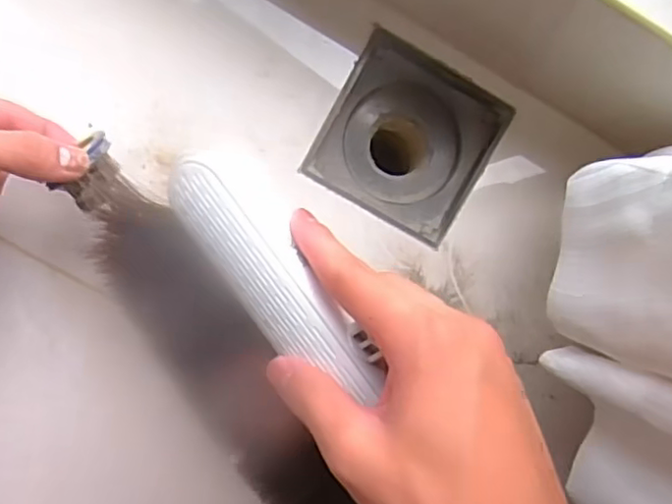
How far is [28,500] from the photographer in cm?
38.6

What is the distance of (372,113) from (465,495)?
11.07 inches

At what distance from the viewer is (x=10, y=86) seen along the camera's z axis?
1.221 ft

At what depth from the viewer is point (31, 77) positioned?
1.239ft

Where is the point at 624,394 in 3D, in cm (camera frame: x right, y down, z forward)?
(12.4, 6.2, 27.3)

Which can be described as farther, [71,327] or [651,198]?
[71,327]

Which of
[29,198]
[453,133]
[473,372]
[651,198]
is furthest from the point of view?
[453,133]

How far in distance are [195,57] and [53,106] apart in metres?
0.091

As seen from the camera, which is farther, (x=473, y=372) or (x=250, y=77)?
(x=250, y=77)

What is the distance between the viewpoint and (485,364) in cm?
22.4

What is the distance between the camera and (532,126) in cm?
59.2

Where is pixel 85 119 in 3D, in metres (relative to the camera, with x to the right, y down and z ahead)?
(-0.153, -0.081, 0.382)

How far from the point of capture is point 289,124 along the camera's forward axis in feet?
1.294

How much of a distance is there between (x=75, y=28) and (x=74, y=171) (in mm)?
129

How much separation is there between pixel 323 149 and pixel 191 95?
0.291 feet

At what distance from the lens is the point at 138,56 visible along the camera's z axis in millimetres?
389

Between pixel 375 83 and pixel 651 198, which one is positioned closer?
pixel 651 198

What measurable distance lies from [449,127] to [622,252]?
0.170 m

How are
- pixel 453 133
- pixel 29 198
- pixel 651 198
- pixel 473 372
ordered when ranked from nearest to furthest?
pixel 473 372, pixel 651 198, pixel 29 198, pixel 453 133

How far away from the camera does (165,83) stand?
0.390 meters

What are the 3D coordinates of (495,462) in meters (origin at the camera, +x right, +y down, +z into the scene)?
(0.054, 0.071, 0.210)

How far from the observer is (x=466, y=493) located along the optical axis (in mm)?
206

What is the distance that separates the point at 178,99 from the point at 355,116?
0.374ft
